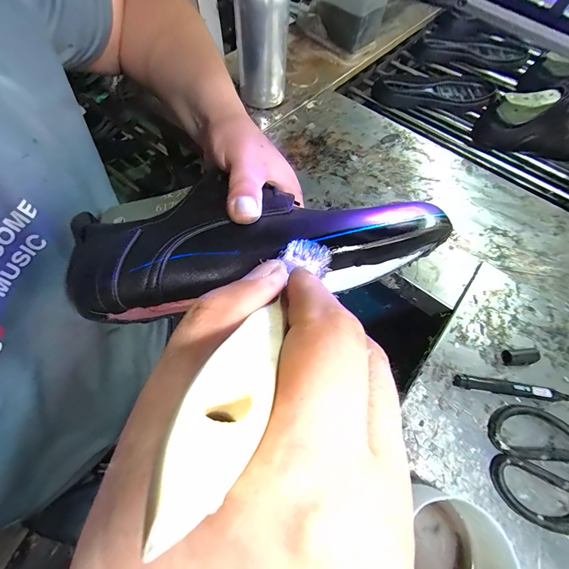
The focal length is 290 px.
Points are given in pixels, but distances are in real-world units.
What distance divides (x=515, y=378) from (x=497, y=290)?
11.5 centimetres

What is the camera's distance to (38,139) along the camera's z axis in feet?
0.72

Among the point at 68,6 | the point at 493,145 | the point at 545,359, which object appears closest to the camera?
the point at 68,6

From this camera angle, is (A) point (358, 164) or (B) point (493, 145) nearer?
(A) point (358, 164)

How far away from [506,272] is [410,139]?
0.988 ft

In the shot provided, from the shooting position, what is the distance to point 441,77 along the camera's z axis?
76.7 centimetres

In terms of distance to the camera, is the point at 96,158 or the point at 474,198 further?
the point at 474,198

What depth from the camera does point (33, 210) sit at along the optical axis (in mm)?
203

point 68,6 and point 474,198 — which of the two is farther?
point 474,198

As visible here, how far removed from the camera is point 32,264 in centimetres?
21.3

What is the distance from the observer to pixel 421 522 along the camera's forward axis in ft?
0.86

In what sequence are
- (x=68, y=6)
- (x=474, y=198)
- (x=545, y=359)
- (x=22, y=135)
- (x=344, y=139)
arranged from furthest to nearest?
(x=344, y=139) → (x=474, y=198) → (x=545, y=359) → (x=68, y=6) → (x=22, y=135)

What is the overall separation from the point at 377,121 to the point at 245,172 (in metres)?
0.48

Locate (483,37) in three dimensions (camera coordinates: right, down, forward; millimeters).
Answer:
(511, -637, 741)

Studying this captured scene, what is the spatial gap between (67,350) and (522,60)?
1.07 m

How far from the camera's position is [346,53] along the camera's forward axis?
65.0 centimetres

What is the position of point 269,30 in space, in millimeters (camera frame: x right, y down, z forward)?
(-24, -414, 469)

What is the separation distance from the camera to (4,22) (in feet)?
0.64

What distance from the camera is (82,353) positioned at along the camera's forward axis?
269mm

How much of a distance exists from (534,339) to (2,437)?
541 millimetres

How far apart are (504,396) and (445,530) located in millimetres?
153

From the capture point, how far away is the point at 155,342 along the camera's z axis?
0.35 m

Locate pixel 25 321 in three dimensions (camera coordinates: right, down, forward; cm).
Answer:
(-19.4, 2.8, 21.6)
